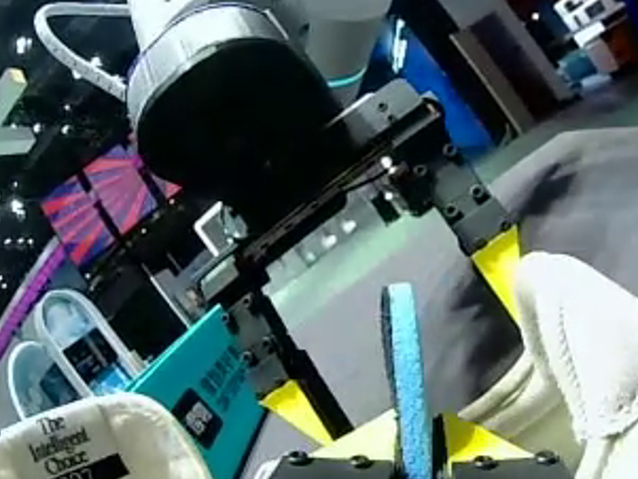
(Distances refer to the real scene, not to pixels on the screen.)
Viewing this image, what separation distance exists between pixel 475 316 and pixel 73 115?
6.802 meters

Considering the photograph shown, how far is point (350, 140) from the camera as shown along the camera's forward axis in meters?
0.177

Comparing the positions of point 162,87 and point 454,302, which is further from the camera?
point 454,302

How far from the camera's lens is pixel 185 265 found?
20.551 feet

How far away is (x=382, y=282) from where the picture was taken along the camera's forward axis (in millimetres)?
732

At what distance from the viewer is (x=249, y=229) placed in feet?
0.662

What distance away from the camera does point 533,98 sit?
17.043 ft

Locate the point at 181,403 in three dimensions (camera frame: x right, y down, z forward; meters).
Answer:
(-0.156, 0.170, 0.447)

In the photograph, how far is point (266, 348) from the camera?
0.186 m

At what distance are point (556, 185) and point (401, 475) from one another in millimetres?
535

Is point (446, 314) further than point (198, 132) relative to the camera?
Yes

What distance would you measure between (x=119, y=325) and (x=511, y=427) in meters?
6.299

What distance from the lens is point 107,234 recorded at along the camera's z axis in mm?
5808

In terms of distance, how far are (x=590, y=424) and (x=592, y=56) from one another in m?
6.100

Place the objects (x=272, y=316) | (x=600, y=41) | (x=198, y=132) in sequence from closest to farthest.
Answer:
(x=198, y=132)
(x=272, y=316)
(x=600, y=41)

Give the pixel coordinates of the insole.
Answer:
(405, 359)

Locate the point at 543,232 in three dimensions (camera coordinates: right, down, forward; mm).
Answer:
(231, -9, 424)

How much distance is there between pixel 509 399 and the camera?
0.393 feet
